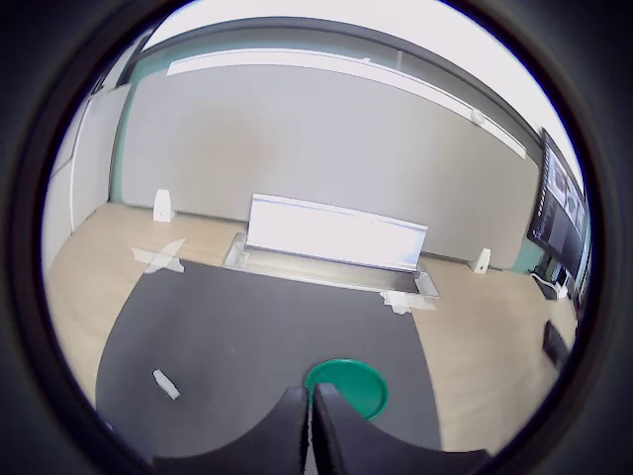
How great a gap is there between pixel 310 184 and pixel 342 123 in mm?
119

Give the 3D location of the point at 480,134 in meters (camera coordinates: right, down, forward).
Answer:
(0.312, -0.216, 0.395)

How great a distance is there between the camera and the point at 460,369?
280 millimetres

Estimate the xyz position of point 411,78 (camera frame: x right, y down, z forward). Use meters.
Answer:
(0.158, -0.285, 0.355)

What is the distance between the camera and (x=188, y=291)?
320 mm

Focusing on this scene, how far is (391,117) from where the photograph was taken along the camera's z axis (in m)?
0.395

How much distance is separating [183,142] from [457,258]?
0.594 m

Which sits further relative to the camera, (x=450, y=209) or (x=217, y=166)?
(x=450, y=209)

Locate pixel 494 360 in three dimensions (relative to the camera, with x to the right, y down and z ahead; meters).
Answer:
(0.270, 0.178, 0.292)

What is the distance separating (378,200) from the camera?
0.468 m

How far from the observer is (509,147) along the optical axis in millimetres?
399

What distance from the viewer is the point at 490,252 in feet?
1.709

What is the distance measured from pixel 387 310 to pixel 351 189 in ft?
0.674

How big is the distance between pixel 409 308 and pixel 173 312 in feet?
1.064

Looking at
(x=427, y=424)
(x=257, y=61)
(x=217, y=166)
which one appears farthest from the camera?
(x=217, y=166)

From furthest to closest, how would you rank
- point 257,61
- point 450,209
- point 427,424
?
point 450,209
point 257,61
point 427,424

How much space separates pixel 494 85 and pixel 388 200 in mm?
400

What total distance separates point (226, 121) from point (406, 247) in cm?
38.4

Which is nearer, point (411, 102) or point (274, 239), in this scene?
point (411, 102)

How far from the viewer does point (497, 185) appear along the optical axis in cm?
44.5

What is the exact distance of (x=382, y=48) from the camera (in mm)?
344

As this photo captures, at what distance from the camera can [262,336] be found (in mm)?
290
